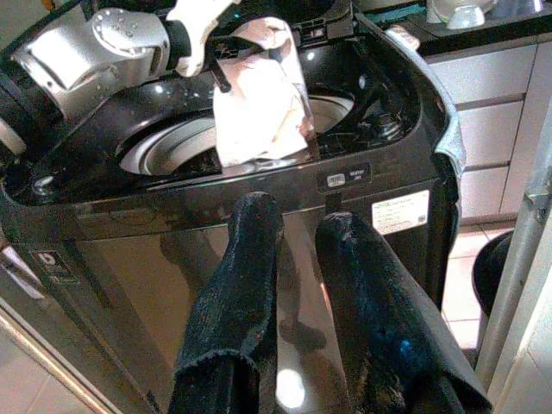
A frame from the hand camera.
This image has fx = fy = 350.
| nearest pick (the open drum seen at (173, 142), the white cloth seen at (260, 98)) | the white cloth |
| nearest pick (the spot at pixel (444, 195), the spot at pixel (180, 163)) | the spot at pixel (444, 195) |
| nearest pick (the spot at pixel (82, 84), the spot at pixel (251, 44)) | the spot at pixel (82, 84) |
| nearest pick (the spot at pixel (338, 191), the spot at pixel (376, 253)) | the spot at pixel (376, 253) |
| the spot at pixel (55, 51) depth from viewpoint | 26.1 cm |
